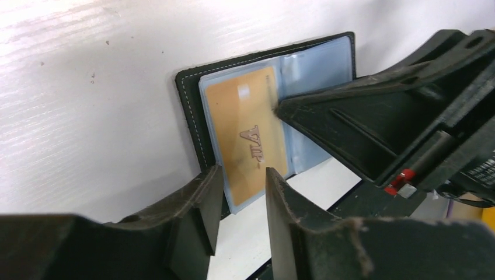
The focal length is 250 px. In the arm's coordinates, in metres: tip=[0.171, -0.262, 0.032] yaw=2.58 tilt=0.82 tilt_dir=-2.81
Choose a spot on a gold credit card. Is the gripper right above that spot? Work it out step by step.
Gold credit card: pixel (241, 97)
Where the gripper would land: (226, 160)
Gap right in the image ≈ 0.010 m
Gap up in the image ≈ 0.040 m
Image right, in the arm's axes = (cos(yaw), sin(yaw)) = (cos(2.58), sin(2.58)) = (-0.846, 0.533)
Image up, in the arm's axes = (-sin(yaw), cos(yaw)) = (-0.533, -0.846)
Move = gap right × image right + gap up × image up = 0.010 × (-0.846, 0.533) + 0.040 × (-0.533, -0.846) = (-0.030, -0.029) m
Goal = tip + move = (0.171, -0.262) + (-0.030, -0.029) = (0.141, -0.291) m
Distance to move = √((-0.030)² + (-0.029)²) = 0.042 m
Lined up (within 0.02 m)? 0.042 ≥ 0.02, so no
